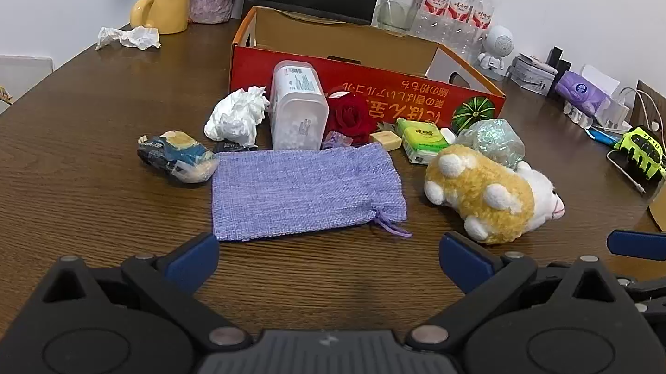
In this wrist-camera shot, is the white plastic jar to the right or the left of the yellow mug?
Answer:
Right.
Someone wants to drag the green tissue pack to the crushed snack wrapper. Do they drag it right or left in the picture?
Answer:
Left.
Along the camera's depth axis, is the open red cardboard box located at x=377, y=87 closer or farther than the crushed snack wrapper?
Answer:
Farther.
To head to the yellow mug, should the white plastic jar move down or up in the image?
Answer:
Up.
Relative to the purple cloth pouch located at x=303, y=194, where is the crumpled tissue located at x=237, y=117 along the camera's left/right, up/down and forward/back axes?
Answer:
60mm left, 59mm up, 38mm forward.
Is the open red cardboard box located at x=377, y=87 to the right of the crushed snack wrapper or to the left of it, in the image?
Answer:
Right.
